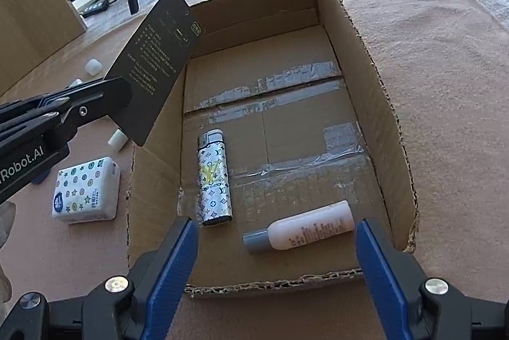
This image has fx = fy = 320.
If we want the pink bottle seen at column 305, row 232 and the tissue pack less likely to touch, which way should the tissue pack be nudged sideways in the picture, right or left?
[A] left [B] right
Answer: A
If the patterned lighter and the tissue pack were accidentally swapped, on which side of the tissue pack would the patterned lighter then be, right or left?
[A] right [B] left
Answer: B
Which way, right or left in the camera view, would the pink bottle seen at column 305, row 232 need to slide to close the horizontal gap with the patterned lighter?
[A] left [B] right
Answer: A
